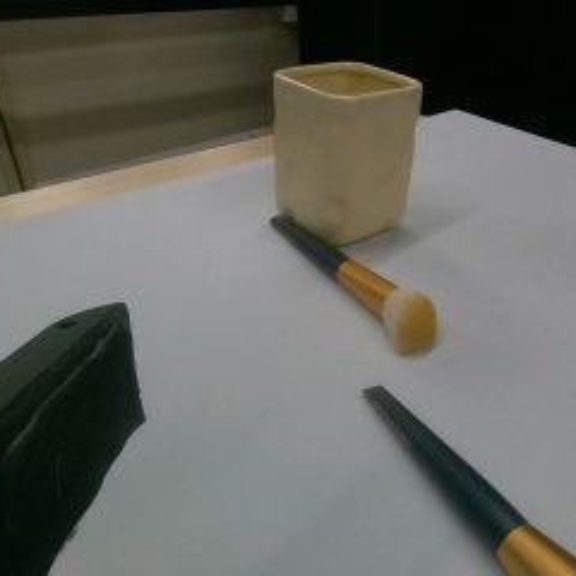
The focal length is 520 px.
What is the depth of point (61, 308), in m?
0.309
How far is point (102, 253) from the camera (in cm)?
36.0
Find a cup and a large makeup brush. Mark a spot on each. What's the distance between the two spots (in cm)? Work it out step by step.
Cup: at (346, 102), depth: about 31.4 cm
Large makeup brush: at (402, 306), depth: about 28.8 cm
Offset across the image: about 12.6 cm
Depth offset = 31.4 - 28.8 = 2.6 cm
Distance = sqrt(offset across the image^2 + depth offset^2) = sqrt(12.6^2 + 2.6^2) = 12.9 cm
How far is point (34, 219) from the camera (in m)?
0.394
